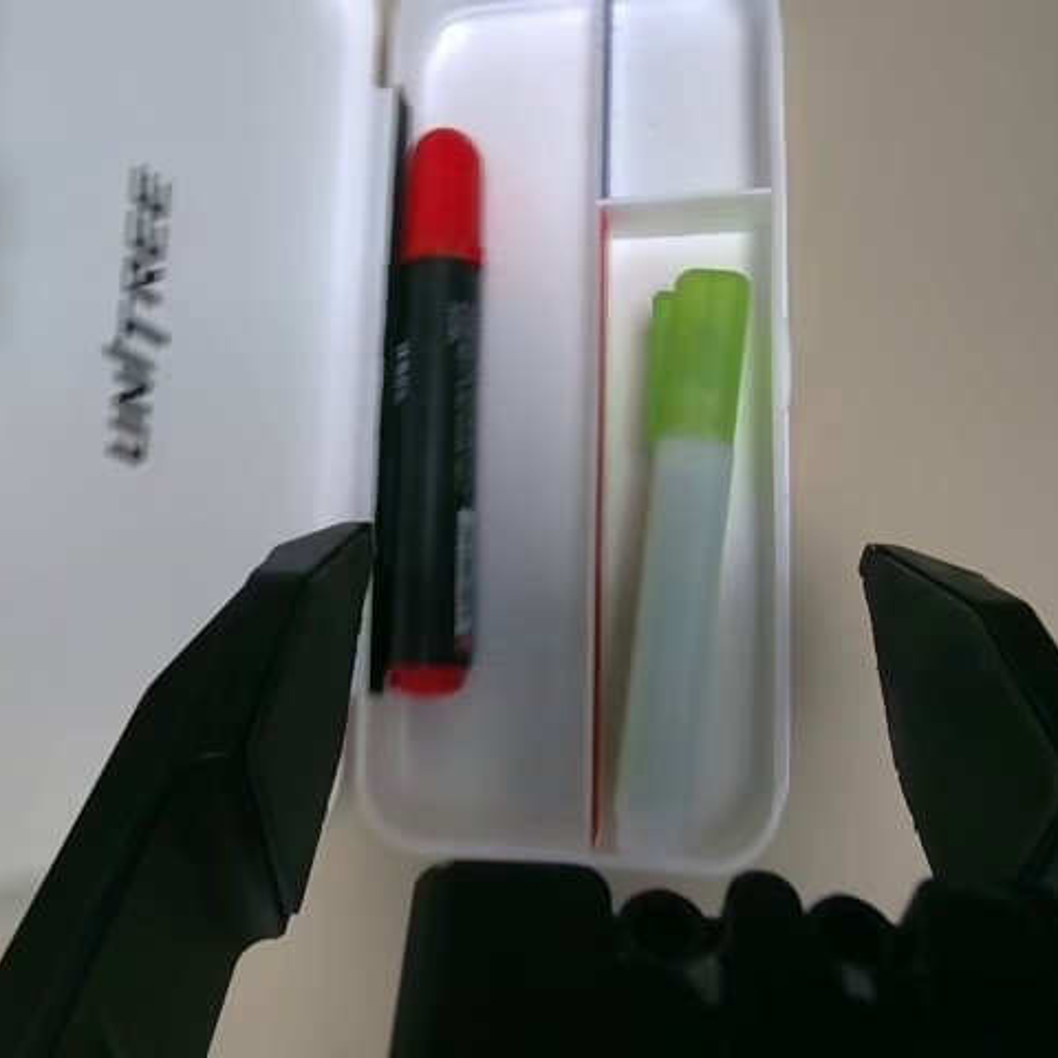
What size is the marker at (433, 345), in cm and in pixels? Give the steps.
Real span ≈ 12.3 cm
Opposite edges: (427, 695), (437, 131)
Apparent span = sqrt((437 - 427)^2 + (695 - 131)^2) = 564 px
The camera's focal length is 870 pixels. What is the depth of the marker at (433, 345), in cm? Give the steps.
Depth = focal length * real span / apparent span = 870 * 12.3 / 564 = 19.0 cm
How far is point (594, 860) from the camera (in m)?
0.174
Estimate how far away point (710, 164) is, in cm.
19.1
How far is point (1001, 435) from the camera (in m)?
0.176
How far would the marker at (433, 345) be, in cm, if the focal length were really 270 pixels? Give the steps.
Depth = focal length * real span / apparent span = 270 * 12.3 / 564 = 5.9 cm
